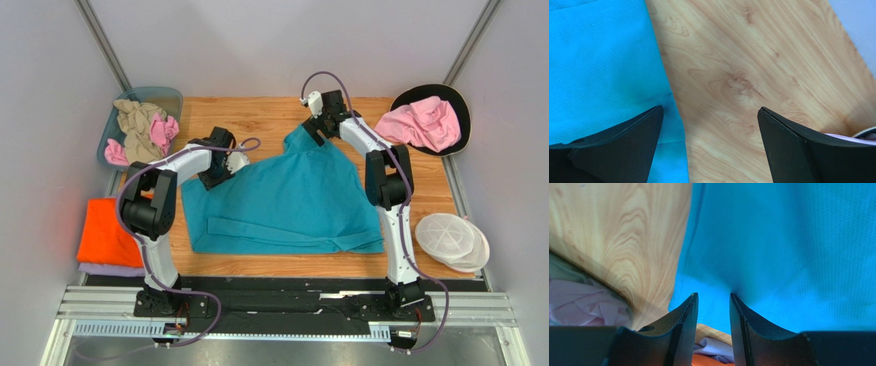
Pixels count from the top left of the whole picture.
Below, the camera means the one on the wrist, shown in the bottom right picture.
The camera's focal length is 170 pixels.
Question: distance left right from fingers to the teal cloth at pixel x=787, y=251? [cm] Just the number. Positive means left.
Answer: -5.0

